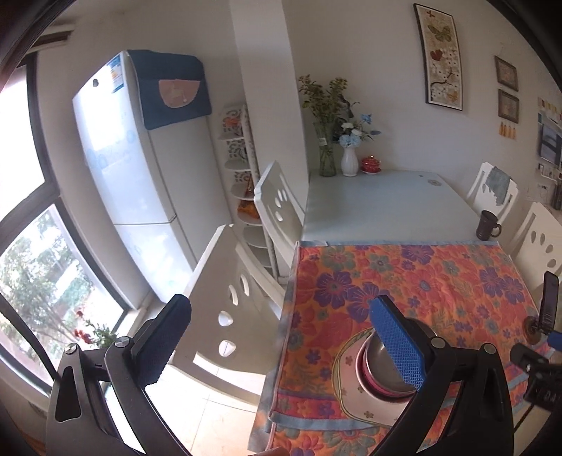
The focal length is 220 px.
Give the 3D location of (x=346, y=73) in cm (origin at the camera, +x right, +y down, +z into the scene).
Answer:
(34.0, -81.0, 82.6)

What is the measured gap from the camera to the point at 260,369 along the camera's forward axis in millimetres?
445

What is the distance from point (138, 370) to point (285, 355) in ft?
1.211

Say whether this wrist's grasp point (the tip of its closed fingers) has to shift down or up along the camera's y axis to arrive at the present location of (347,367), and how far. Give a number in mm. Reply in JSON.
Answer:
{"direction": "down", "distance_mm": 184}

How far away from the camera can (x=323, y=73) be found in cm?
84.6

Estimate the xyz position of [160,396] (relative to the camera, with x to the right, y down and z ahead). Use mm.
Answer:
(-701, 958, 862)

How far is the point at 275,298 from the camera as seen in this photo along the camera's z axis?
0.638 meters

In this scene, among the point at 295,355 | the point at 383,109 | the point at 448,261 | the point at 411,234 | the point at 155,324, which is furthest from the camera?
the point at 383,109

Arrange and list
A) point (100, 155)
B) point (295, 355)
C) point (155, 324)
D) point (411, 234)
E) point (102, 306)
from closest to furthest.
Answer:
point (155, 324) → point (295, 355) → point (411, 234) → point (100, 155) → point (102, 306)

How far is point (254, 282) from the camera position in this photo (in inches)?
22.13

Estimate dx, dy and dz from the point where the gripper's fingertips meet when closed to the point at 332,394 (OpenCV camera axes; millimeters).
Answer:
(93, 244, 162)

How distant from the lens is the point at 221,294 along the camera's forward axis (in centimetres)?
42.1

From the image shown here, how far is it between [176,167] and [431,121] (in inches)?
53.77

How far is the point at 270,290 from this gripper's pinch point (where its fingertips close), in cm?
51.4

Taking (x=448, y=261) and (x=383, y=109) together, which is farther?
(x=383, y=109)

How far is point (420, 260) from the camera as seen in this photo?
1.667 ft

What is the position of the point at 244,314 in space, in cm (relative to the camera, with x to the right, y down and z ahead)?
(-8.0, 18.8, 48.2)

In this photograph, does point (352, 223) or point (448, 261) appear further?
point (352, 223)

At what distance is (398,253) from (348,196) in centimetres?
40.4

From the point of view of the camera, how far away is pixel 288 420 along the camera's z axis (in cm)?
26.2

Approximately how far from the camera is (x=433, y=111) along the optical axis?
821mm

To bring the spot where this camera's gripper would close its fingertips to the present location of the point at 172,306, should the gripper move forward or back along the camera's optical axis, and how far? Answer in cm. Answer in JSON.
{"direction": "back", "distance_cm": 3.8}

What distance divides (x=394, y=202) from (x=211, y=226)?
0.985m

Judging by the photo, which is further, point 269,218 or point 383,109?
point 383,109

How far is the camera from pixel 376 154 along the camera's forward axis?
3.448 ft

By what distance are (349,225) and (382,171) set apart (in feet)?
1.929

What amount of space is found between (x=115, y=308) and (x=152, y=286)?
425 mm
